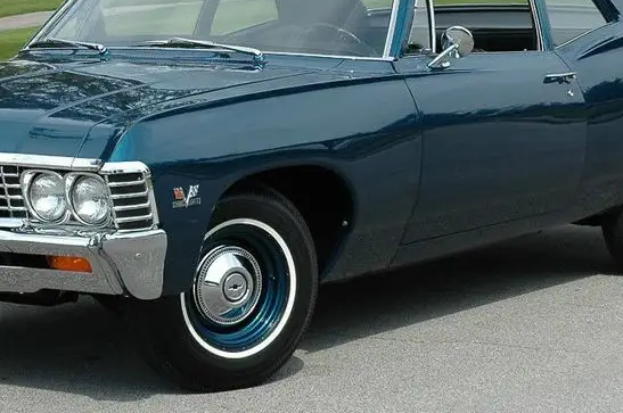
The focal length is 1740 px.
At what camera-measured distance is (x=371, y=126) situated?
646 cm

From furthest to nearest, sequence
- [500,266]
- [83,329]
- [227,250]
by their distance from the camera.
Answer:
[500,266] → [83,329] → [227,250]

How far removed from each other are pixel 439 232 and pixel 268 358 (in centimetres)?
107

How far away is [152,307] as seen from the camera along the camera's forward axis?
231 inches

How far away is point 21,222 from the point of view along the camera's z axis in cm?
562

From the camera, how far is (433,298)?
795 cm

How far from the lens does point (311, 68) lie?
669 centimetres

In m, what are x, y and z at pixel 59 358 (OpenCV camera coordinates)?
(-0.97, 0.59, 6.72)

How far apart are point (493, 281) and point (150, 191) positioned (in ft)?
10.3

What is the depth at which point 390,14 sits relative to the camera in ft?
22.8

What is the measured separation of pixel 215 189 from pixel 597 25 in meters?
3.01

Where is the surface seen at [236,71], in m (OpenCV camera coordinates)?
(-0.28, -0.51, 6.58)

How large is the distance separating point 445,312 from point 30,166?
8.58ft

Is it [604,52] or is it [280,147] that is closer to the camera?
[280,147]

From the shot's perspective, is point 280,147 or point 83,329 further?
point 83,329

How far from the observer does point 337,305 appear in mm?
7773

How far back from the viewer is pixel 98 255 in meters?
5.49

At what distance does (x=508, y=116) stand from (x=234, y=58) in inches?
46.4

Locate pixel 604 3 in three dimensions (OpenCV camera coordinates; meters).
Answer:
(1.38, -0.96, 8.28)

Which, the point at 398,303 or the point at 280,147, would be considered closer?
the point at 280,147

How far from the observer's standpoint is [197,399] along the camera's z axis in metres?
6.08

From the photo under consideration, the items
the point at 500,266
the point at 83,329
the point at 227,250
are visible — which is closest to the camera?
the point at 227,250

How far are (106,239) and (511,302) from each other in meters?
2.86
